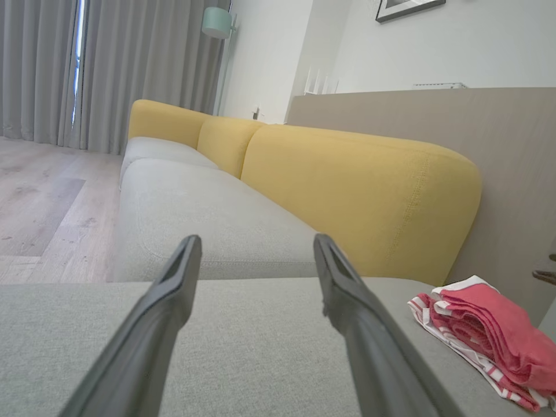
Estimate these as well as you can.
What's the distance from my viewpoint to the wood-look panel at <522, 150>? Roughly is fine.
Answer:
About 3 feet
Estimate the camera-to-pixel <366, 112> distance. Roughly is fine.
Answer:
About 4 feet
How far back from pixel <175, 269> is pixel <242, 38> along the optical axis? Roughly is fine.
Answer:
About 9 feet
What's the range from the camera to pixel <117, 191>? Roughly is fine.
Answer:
About 6 feet
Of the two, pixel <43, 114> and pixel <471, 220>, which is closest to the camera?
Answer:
Pixel <471, 220>
